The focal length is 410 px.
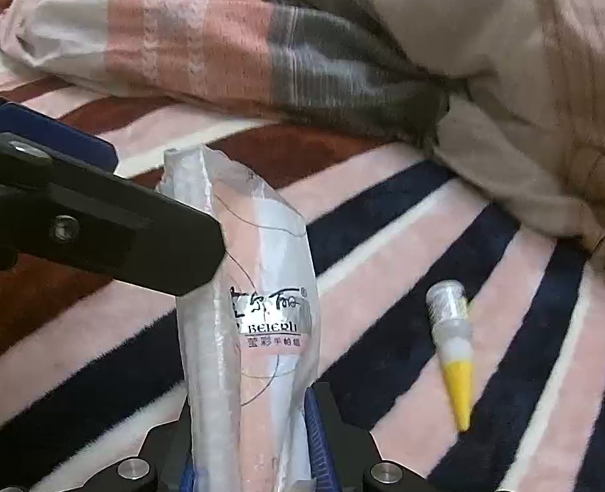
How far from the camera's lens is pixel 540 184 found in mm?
294

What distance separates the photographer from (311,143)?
0.32 m

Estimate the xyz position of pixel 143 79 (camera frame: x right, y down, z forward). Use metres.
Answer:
(-0.134, -0.149, 0.321)

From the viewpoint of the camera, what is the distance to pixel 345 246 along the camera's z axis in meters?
0.24

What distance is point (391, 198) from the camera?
286 millimetres

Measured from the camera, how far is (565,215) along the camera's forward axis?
28.8cm

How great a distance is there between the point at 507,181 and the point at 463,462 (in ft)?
0.76

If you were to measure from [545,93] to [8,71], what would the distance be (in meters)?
0.58

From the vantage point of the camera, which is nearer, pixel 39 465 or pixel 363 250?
pixel 39 465

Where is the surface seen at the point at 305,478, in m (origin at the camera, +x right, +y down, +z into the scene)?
(0.002, 0.058, 0.092)

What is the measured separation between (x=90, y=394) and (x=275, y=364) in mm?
99

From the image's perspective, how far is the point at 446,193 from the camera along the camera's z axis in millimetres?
313

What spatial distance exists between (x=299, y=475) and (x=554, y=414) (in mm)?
165

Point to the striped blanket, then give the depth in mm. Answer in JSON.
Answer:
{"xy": [388, 260], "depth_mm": 238}

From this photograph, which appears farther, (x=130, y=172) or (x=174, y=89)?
(x=174, y=89)

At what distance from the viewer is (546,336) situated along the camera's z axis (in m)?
0.22

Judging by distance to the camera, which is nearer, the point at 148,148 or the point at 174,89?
the point at 148,148

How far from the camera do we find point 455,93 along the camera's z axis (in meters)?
0.33

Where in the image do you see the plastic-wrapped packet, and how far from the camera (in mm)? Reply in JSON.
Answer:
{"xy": [255, 342], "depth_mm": 102}
